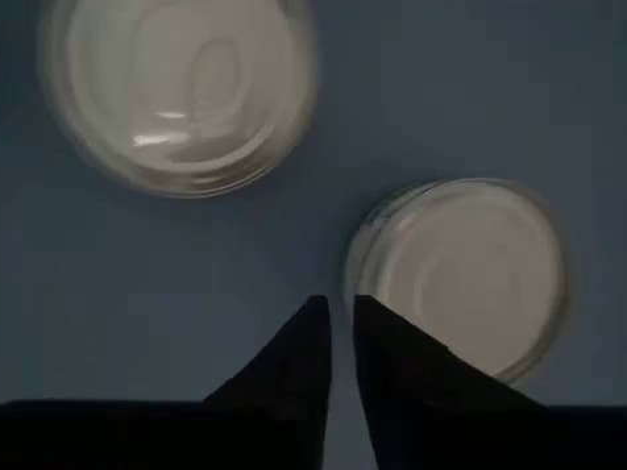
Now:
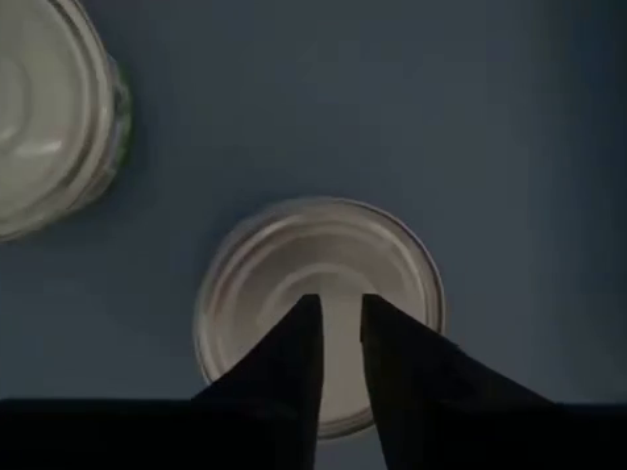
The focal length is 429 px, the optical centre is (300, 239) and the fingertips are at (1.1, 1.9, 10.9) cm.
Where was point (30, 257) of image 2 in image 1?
[202, 217]
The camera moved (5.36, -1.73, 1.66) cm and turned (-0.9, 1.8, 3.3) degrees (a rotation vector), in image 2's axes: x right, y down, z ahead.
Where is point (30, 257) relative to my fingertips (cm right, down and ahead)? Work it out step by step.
Same point in image 1: (202, 217)
Lens distortion: small
Corrected for the turn = (202, 217) rotated by (0.9, -1.8, -3.3) degrees = (186, 216)
Shift in x = 186 - 30 = 156 px
Pixels from centre = 186 - 300 = -114 px
Depth = (focal length * move right - pixels from centre * move ahead) / shift = (429 * 5.36 - (-114) * 1.66) / 156 = (2299.44 - (-189.24)) / 156 = 2488.68 / 156 = 16.0 cm
Right of the camera = (x - centre x) * depth / focal length = (30 - 300) * 16.0 / 429 = -10.1 cm
Down from the camera = (y - centre y) * depth / focal length = (257 - 239) * 16.0 / 429 = 0.7 cm
From the fingertips = (right, down, depth) - fingertips = (-10.1, 0.7, 16.0) - (1.1, 1.9, 10.9) = (-11.2, -1.2, 5.1) cm
Between the fingers? no
